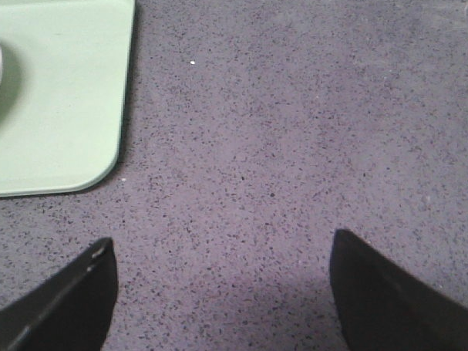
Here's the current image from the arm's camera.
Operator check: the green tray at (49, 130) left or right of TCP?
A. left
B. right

A

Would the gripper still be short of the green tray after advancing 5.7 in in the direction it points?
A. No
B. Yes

B

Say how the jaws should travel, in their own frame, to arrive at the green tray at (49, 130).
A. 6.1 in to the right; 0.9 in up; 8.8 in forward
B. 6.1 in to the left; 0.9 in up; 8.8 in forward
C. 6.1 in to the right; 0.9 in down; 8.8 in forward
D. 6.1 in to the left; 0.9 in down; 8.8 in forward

D

